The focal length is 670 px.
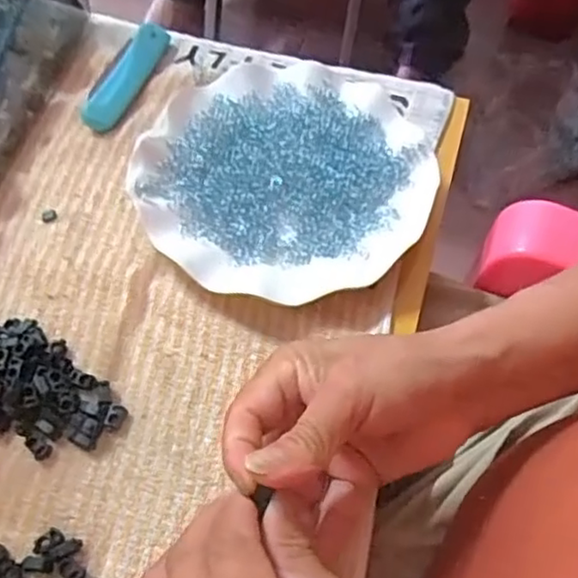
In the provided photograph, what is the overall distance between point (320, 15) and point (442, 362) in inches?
49.29

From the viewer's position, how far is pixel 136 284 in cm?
41.8

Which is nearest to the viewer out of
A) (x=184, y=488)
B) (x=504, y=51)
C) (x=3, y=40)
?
(x=184, y=488)

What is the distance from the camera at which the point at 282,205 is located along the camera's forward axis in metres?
0.433

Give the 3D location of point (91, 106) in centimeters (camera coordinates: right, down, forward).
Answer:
(-13.4, -12.1, 47.7)

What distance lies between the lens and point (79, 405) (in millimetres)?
368

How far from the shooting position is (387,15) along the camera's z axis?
4.274 ft

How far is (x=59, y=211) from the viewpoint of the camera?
1.471 feet

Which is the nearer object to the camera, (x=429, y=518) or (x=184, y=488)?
(x=184, y=488)

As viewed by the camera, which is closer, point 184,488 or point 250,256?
point 184,488

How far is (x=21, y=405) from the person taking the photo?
36.1 cm

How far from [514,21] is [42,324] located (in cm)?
118.2

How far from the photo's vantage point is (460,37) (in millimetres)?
1157

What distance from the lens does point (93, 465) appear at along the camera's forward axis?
0.357 metres

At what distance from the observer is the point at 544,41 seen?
1.311 metres

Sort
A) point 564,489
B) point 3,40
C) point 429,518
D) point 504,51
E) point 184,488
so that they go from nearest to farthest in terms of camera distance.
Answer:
point 564,489 → point 184,488 → point 429,518 → point 3,40 → point 504,51

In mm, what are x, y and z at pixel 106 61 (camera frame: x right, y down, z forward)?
(-134, -163, 521)

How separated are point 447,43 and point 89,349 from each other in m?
0.941

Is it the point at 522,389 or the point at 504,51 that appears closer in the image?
the point at 522,389

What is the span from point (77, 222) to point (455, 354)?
26.5cm

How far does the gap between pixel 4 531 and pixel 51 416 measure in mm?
64

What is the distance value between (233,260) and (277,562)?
20.0cm

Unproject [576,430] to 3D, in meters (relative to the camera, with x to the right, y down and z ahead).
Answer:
(0.147, 0.072, 0.330)
